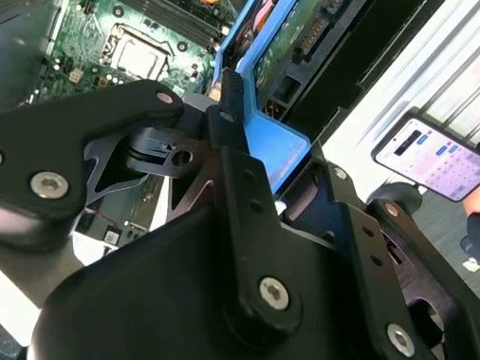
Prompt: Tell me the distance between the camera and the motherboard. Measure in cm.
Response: 39.8

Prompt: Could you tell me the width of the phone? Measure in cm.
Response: 7.9

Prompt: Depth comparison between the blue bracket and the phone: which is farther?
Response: phone

